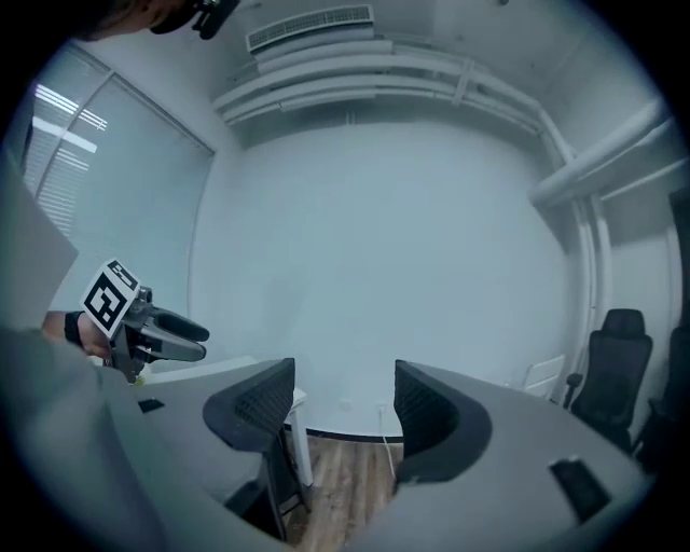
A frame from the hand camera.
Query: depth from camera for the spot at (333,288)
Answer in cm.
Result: 105.7
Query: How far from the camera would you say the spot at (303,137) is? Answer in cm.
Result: 115.4
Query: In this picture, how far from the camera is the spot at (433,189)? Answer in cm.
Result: 100.1
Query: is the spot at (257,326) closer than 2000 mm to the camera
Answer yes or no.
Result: yes
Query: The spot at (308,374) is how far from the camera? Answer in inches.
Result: 41.4
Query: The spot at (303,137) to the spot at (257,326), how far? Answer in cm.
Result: 165.8
